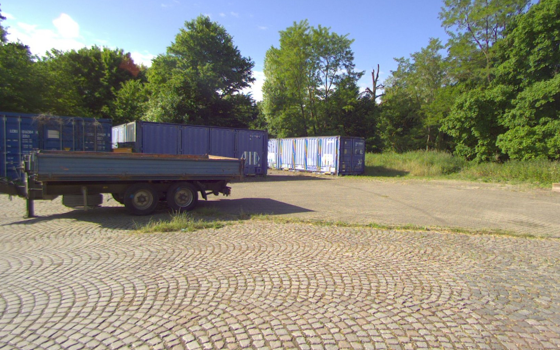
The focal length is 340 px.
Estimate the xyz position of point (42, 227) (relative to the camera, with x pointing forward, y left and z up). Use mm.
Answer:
(6512, 4553, -958)

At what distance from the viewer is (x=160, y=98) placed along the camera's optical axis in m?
29.8

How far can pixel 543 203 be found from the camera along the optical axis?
1107 cm

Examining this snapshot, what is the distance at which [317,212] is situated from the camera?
8676 millimetres

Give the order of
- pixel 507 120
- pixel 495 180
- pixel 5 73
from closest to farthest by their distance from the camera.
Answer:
pixel 495 180, pixel 507 120, pixel 5 73

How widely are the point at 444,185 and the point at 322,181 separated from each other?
18.8ft

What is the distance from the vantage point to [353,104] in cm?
3944

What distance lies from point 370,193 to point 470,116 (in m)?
28.2

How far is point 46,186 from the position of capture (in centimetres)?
729

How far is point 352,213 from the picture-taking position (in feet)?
28.4

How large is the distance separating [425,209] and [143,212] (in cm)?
737

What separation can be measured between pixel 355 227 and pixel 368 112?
3238 centimetres

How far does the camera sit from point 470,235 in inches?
258

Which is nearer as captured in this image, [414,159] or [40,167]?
[40,167]

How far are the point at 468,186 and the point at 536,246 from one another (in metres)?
10.5

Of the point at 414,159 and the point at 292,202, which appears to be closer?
the point at 292,202

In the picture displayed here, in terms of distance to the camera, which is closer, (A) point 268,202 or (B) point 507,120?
(A) point 268,202

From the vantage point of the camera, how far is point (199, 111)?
1227 inches

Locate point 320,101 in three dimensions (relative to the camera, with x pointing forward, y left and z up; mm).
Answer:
(37793, -4534, 7969)

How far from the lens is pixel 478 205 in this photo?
34.2 ft

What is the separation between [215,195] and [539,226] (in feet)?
28.8

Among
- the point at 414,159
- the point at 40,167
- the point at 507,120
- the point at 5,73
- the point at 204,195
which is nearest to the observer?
the point at 40,167

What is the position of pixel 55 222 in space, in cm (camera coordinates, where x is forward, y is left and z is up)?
(683, 452, -92)
